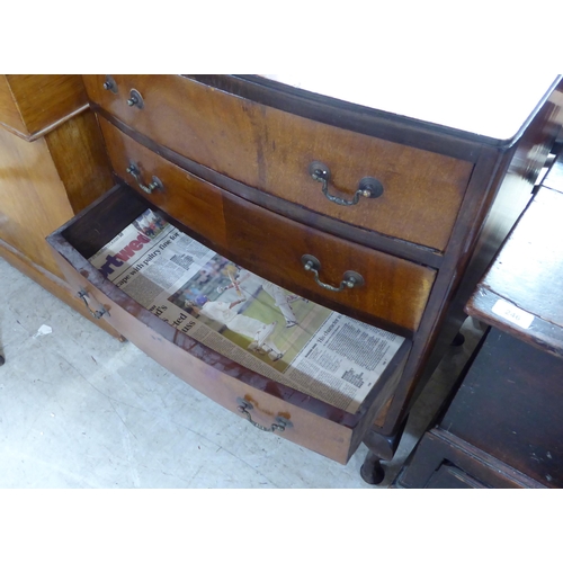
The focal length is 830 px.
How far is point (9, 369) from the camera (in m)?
2.068
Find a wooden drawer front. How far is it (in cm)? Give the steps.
Location: (291, 157)
Opposite edges: (85, 79), (456, 211)
Span in pixels = √((456 - 85)² + (211 - 79)²) = 394 px
Actual span ≈ 61.6 cm
Distance = focal length × actual span / span in pixels = 830 × 61.6 / 394 = 129.8 cm
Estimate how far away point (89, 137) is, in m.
1.708
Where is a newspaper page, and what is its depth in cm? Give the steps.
Location: (247, 313)
Opposite edges: (105, 246), (377, 378)
Span in pixels = √((377 - 105)² + (378 - 246)²) = 302 px
Actual span ≈ 57.6 cm
Distance = focal length × actual span / span in pixels = 830 × 57.6 / 302 = 158.3 cm
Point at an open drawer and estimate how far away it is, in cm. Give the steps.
Location: (203, 358)
Opposite edges: (51, 237), (355, 446)
Span in pixels = √((355 - 51)² + (446 - 237)²) = 369 px
Actual span ≈ 63.3 cm
Distance = focal length × actual span / span in pixels = 830 × 63.3 / 369 = 142.4 cm
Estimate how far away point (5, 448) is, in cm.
192.0
